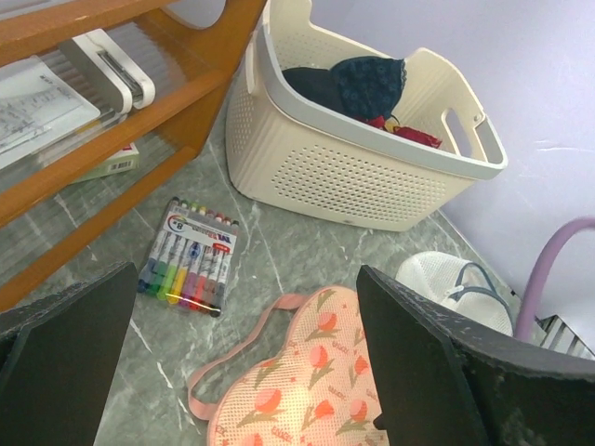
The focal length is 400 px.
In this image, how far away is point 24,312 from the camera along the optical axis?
88 millimetres

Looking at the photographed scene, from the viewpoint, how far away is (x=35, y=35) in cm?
18.8

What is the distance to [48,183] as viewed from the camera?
11.23 inches

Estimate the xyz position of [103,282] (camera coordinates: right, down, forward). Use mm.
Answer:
(-57, 18, 113)

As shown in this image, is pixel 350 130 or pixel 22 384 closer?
pixel 22 384

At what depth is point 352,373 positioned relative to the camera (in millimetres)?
451

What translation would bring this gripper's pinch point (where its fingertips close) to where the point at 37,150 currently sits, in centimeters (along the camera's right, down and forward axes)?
(-18.5, -7.6, 15.0)

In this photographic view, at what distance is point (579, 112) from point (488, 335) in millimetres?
720

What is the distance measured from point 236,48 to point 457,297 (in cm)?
42.3

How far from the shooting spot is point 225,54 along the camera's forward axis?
442mm

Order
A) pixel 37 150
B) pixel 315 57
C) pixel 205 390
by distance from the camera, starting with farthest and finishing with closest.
pixel 315 57 > pixel 205 390 > pixel 37 150

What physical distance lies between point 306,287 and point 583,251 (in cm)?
50.3

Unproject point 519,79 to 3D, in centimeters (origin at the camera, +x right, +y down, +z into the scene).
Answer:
(36.4, -23.7, 69.3)

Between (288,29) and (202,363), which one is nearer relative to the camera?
(202,363)

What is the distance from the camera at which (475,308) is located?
0.57 meters

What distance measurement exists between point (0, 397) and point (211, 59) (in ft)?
1.46

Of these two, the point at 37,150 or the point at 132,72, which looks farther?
the point at 132,72

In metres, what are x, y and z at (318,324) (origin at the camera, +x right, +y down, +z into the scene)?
(0.023, 0.116, 0.461)

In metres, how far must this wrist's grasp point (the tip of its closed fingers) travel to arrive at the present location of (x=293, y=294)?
0.38

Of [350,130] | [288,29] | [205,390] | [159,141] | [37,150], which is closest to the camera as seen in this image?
[37,150]

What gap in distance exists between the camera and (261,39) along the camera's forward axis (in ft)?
1.57

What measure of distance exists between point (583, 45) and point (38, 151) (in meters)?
0.73

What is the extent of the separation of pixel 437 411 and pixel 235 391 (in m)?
0.34

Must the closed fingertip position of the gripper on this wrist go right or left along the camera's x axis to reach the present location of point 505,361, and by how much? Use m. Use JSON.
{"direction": "right", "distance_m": 0.053}

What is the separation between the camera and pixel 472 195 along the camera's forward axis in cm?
80.6

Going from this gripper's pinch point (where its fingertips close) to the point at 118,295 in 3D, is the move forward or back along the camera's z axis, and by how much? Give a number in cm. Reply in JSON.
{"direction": "back", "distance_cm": 2.1}

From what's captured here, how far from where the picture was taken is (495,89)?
719 millimetres
